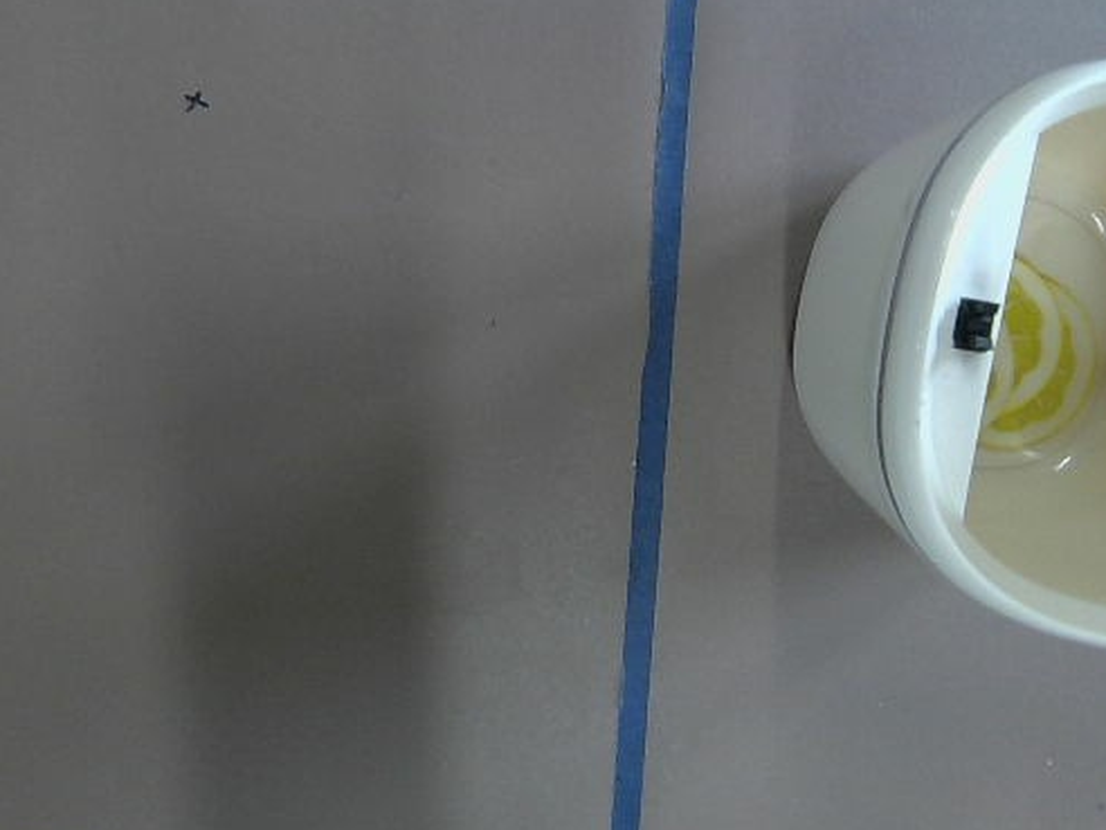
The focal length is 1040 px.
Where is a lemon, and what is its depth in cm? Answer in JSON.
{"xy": [1041, 374], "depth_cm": 36.1}
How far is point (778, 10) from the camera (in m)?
0.361
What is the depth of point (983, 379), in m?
0.239
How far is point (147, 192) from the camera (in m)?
0.365
